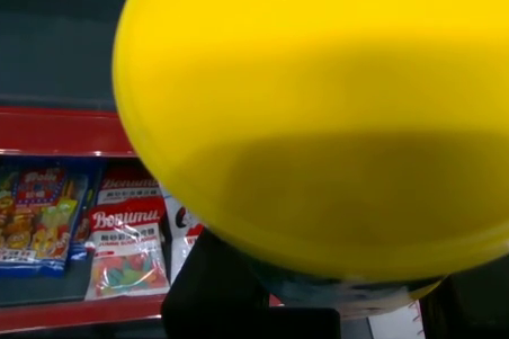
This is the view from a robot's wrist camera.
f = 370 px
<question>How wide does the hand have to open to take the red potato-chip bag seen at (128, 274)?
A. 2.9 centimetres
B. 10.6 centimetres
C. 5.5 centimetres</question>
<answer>B</answer>
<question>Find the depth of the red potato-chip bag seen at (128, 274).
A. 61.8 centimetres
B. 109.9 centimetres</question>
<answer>A</answer>
